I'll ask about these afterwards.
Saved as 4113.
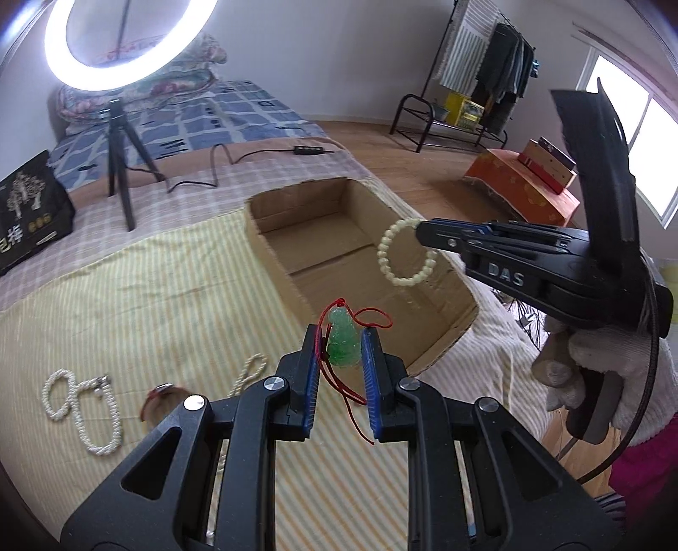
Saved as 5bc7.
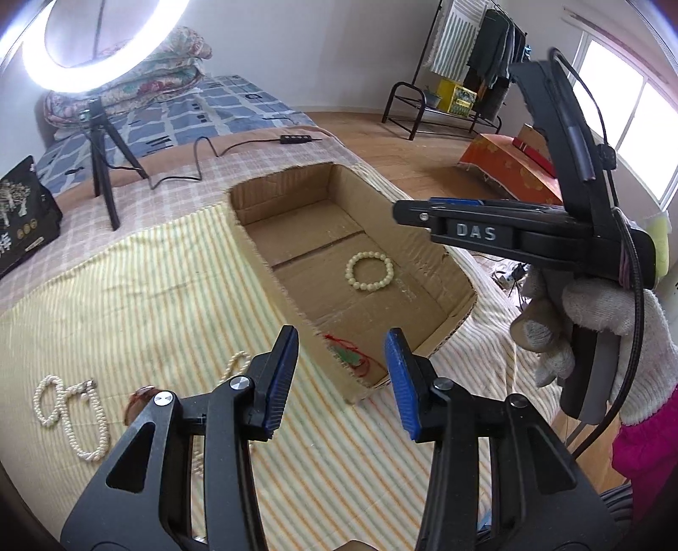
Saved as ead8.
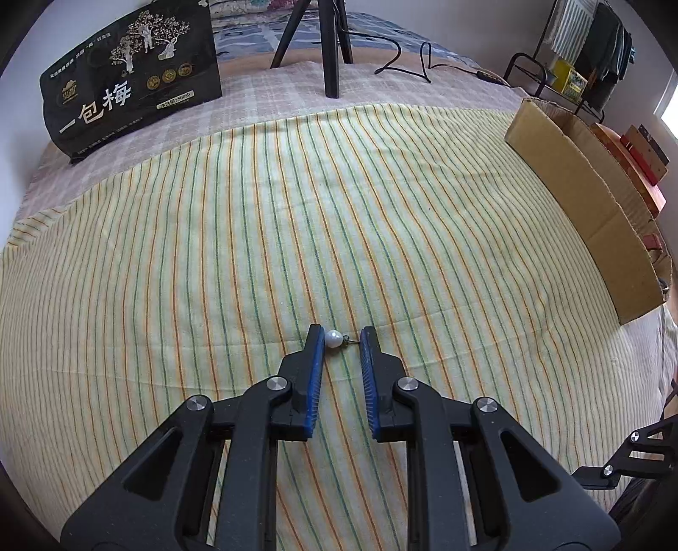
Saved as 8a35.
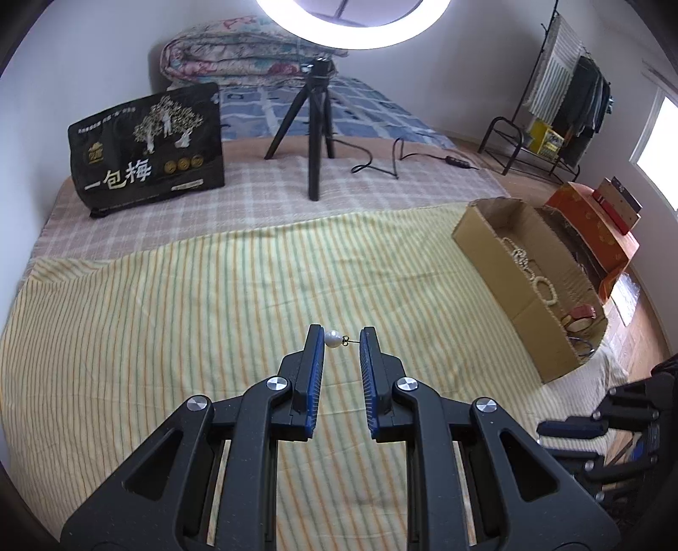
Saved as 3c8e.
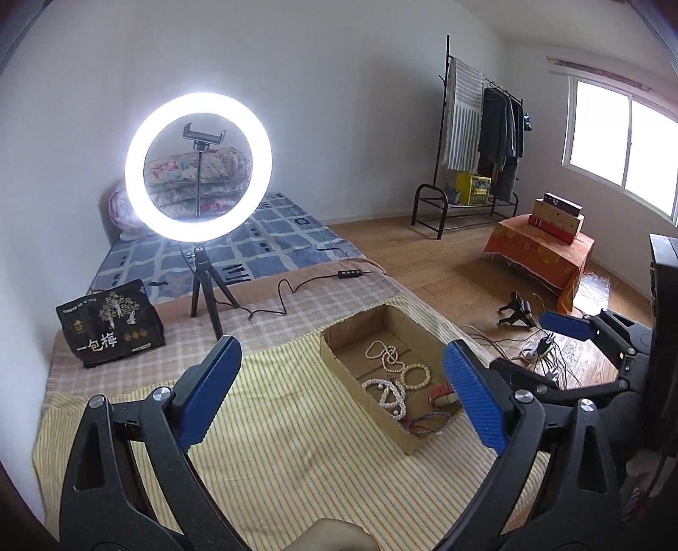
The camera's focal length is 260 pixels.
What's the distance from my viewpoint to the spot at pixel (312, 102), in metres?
approximately 1.49 metres
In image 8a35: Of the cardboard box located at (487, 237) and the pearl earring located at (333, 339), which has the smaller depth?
the pearl earring
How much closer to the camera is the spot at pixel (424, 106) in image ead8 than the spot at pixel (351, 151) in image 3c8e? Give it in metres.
1.56 metres
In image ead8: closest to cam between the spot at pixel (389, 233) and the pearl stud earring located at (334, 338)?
the pearl stud earring located at (334, 338)
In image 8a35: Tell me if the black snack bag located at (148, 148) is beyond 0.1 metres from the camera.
yes
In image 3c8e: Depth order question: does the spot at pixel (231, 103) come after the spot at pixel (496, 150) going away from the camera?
no
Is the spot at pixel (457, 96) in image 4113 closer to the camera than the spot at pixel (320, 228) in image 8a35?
no
